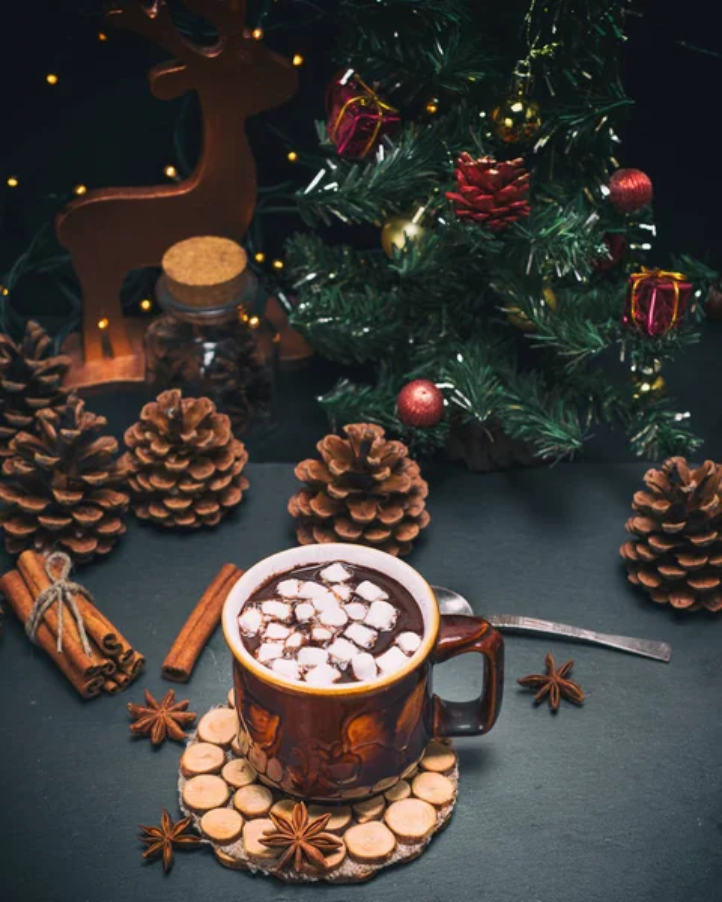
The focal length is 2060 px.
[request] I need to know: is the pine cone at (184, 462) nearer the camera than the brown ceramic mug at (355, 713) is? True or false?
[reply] False
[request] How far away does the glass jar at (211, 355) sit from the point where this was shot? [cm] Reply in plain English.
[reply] It's 109.8 cm away.
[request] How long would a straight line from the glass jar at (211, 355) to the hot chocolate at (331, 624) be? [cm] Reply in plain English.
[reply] They're about 25.7 cm apart.
